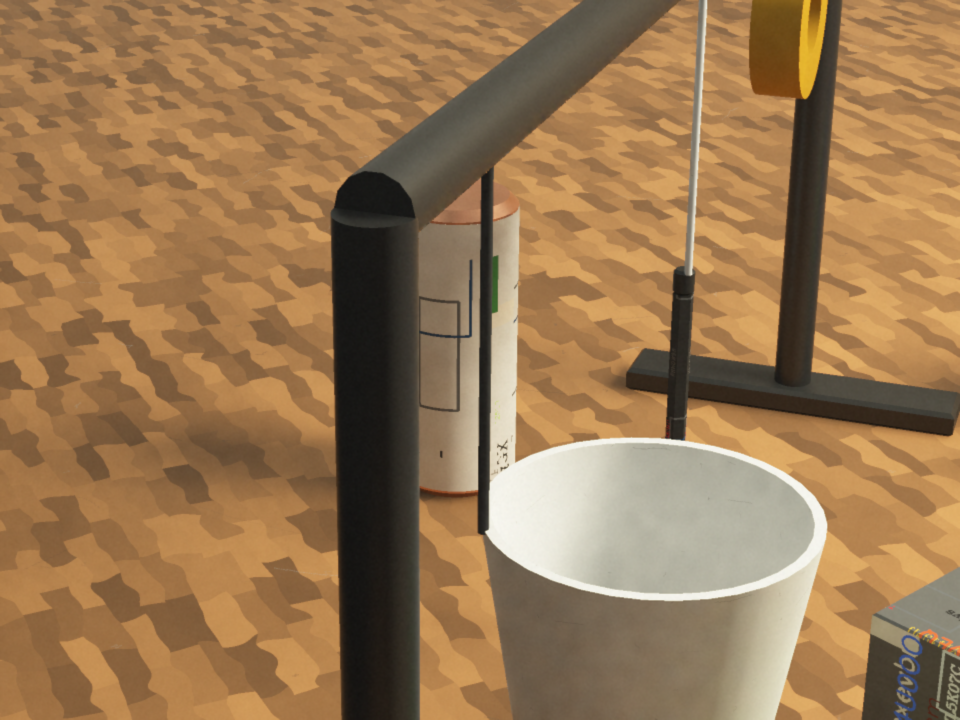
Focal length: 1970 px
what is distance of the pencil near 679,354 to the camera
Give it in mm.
roughly 705 millimeters
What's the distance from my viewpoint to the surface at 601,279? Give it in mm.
roughly 1120 millimeters
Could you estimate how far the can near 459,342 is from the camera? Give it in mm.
roughly 838 millimeters
